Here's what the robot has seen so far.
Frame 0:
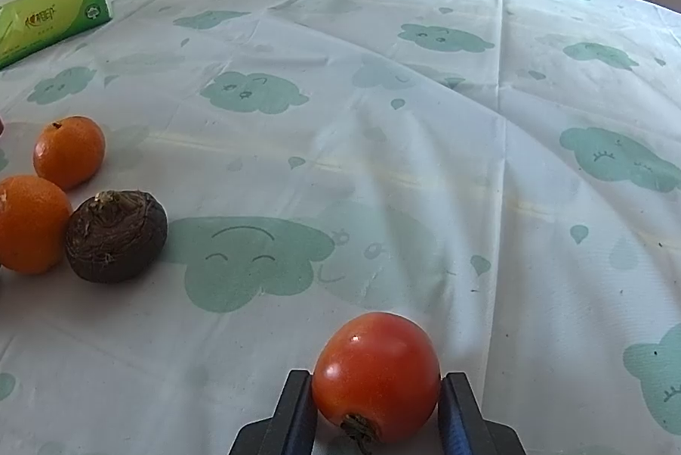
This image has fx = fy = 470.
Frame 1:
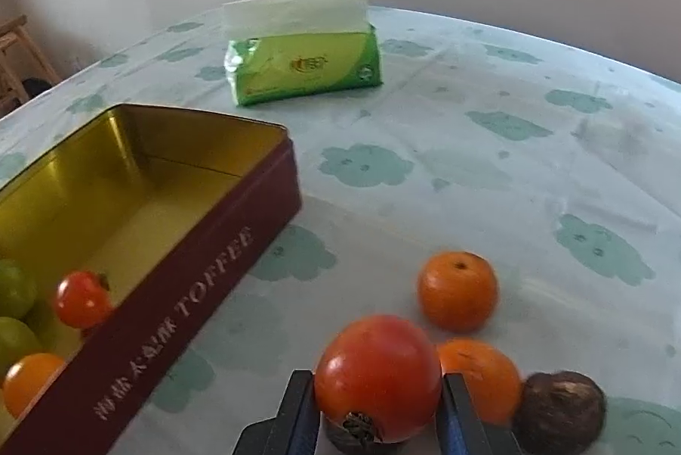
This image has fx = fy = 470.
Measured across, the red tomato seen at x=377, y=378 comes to 2.9 cm.
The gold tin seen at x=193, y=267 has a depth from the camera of 20.1 cm.
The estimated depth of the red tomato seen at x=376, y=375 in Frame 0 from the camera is 10.4 cm.
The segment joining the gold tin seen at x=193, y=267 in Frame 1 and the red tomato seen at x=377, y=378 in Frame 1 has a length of 13.1 cm.
